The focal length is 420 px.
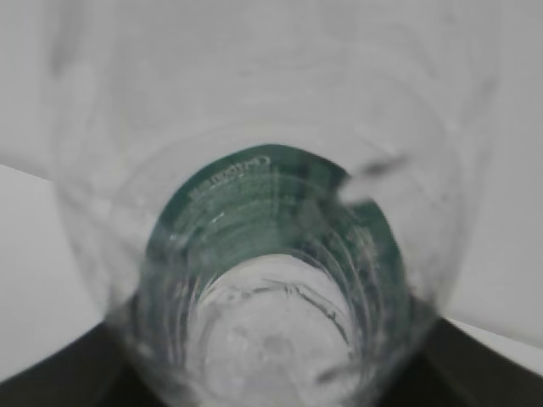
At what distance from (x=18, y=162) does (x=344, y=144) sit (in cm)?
38.2

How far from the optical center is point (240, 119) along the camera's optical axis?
0.401 metres

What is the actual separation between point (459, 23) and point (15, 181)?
49.1 cm

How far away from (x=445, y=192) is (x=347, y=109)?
125 mm

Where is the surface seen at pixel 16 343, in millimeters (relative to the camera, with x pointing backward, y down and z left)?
(-286, 107, 176)

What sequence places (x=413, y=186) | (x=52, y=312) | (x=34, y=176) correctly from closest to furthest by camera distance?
(x=52, y=312), (x=413, y=186), (x=34, y=176)

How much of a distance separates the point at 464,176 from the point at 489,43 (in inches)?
4.89

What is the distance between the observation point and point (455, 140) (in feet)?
1.347

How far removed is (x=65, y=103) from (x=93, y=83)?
0.135ft

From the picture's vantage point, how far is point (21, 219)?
41.2 centimetres

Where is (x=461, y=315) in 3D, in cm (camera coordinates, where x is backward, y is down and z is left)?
(-45.3, 13.8, -20.3)

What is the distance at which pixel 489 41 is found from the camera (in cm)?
37.7

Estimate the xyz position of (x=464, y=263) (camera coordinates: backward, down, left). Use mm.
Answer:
(-440, 79, -200)

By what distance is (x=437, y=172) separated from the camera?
39.3cm

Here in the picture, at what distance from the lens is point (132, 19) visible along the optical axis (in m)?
0.425

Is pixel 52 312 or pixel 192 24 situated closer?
pixel 52 312

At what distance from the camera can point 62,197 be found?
17.57 inches

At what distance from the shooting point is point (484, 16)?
1.230 ft

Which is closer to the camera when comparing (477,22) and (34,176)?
(477,22)

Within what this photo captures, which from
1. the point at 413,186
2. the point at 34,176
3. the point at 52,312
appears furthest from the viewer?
the point at 34,176

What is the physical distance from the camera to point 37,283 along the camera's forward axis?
0.341 meters

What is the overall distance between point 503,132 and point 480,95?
0.041m

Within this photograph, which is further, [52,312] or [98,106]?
[98,106]
